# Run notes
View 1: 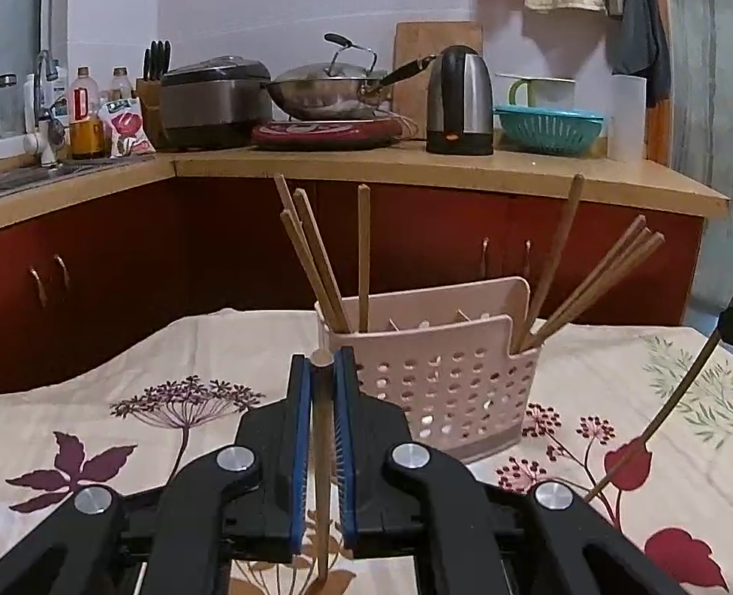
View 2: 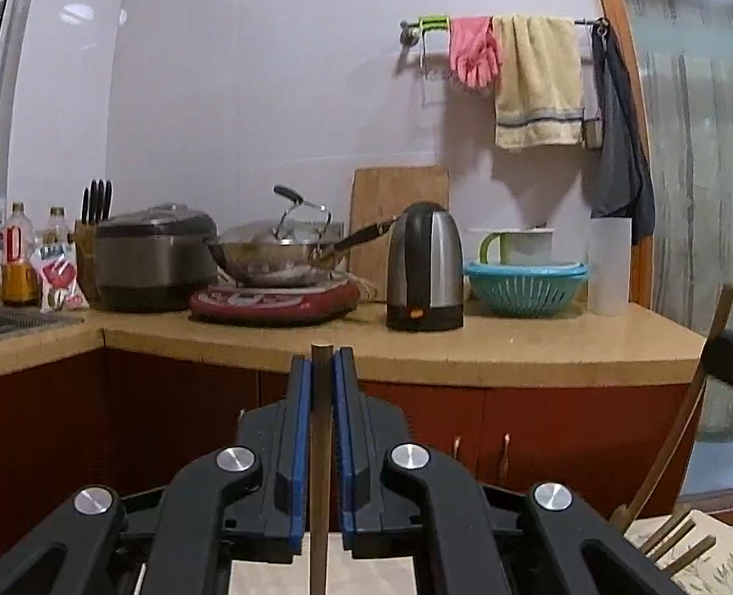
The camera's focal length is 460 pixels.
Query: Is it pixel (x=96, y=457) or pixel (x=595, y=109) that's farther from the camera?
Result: Pixel (x=595, y=109).
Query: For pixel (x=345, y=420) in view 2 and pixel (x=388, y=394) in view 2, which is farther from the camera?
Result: Pixel (x=388, y=394) in view 2.
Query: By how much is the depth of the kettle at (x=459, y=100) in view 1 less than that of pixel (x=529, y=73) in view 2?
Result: 0.134 meters.
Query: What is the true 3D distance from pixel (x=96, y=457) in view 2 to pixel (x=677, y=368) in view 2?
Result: 1.059 meters.
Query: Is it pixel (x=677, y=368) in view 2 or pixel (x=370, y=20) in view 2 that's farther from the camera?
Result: Pixel (x=370, y=20) in view 2.
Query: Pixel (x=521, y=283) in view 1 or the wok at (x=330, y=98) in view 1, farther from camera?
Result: The wok at (x=330, y=98) in view 1.
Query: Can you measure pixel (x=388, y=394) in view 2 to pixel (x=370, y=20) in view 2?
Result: 1.058 meters.
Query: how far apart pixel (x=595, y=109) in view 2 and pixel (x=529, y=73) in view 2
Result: 0.205 meters.
